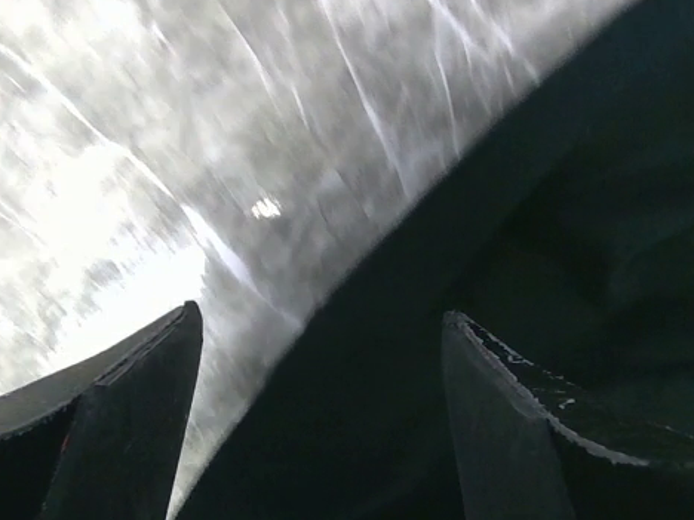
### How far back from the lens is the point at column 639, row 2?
Roughly 17.6 cm from the viewpoint.

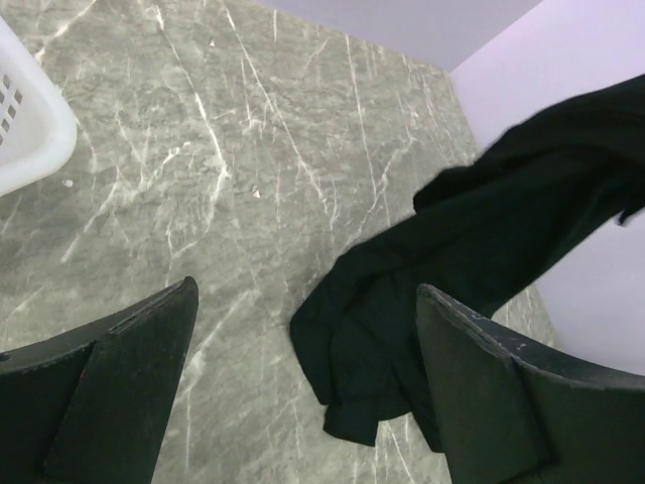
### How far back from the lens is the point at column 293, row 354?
Roughly 39.3 cm from the viewpoint.

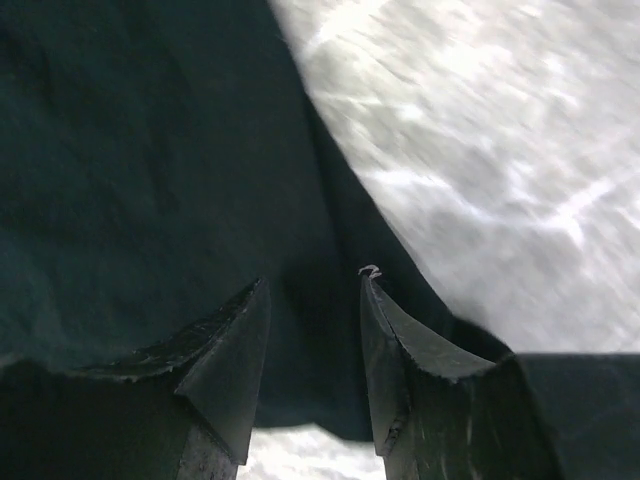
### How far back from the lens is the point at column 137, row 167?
Roughly 16.5 cm from the viewpoint.

